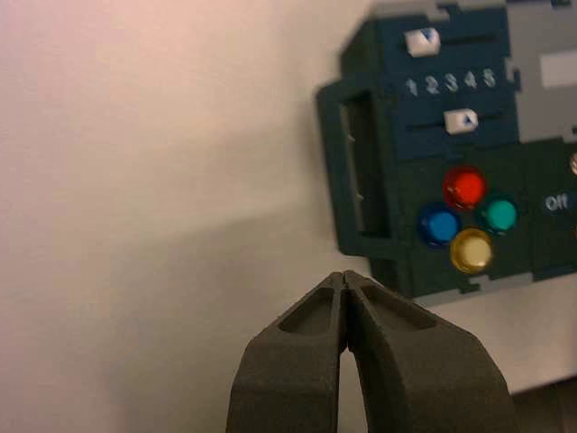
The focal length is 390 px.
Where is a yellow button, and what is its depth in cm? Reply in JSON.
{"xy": [471, 250], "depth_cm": 28.3}
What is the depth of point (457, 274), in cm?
29.1
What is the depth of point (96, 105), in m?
0.313
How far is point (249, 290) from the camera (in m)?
0.347
